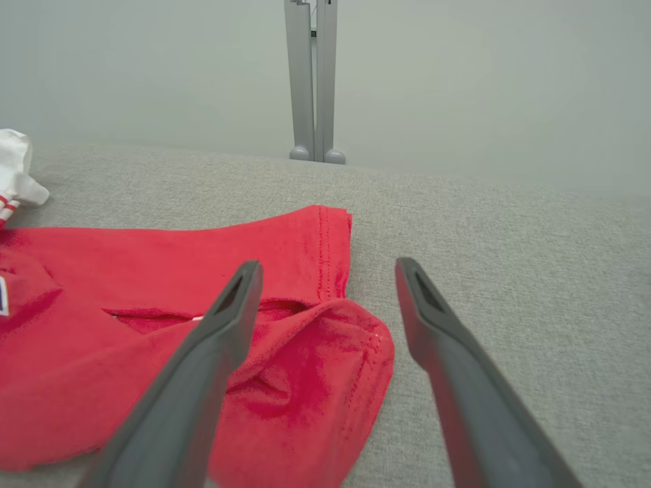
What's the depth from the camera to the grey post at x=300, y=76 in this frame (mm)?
551 millimetres, roughly.

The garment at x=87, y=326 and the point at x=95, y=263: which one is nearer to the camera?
The garment at x=87, y=326 sits closer.

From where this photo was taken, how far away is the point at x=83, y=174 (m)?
Around 0.307 metres.

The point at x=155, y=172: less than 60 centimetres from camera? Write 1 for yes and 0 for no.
1

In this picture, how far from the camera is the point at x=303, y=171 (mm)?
Depth: 324 millimetres.

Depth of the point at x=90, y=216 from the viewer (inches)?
About 9.9 inches.

